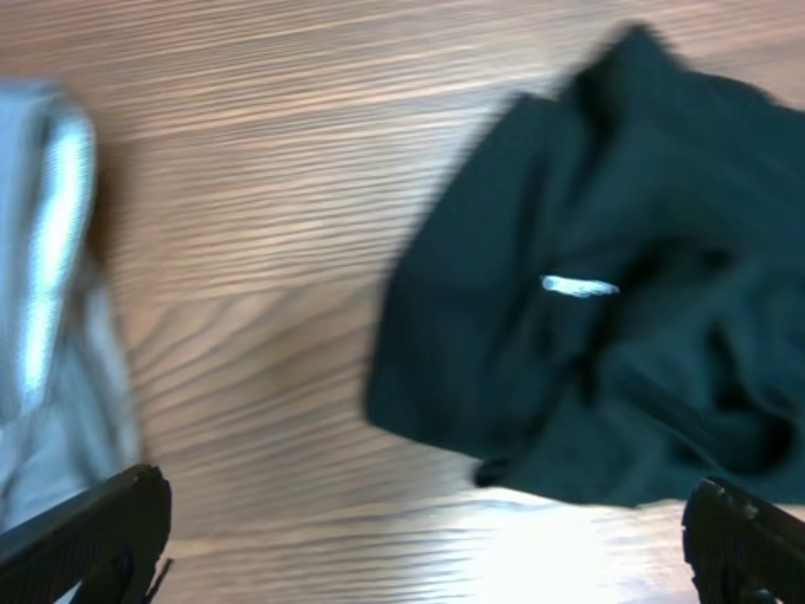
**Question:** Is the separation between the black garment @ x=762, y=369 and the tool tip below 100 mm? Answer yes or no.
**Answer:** No.

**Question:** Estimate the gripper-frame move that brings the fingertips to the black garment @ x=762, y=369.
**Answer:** Right by 171 mm; down by 82 mm; forward by 165 mm.

